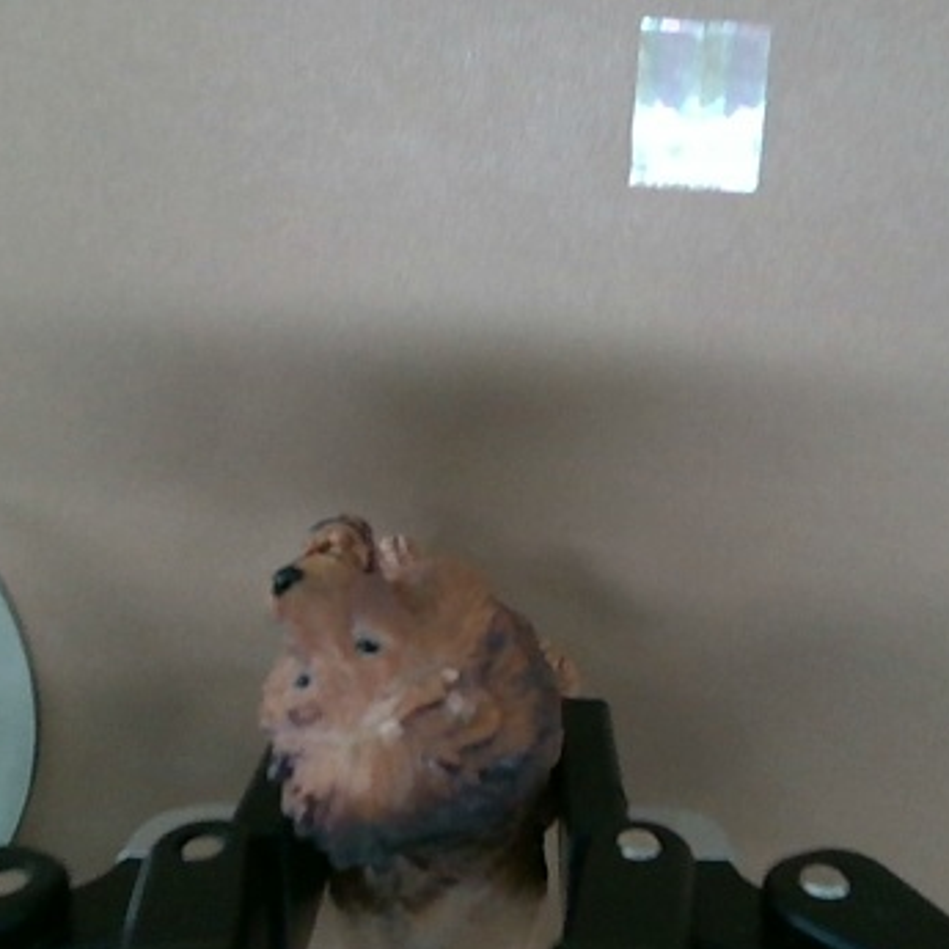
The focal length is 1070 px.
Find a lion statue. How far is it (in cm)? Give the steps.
Position in the image: (408, 694)
Opposite edges: (270, 756), (550, 773)
Size in pixels = √((550 − 270)² + (773 − 756)²) = 281 px
Physical size ≈ 3.1 cm
Depth = focal length × physical size / size in pixels = 1070 × 3.1 / 281 = 11.8 cm
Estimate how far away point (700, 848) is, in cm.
14.7
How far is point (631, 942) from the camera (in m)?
0.10
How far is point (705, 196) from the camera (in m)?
0.20
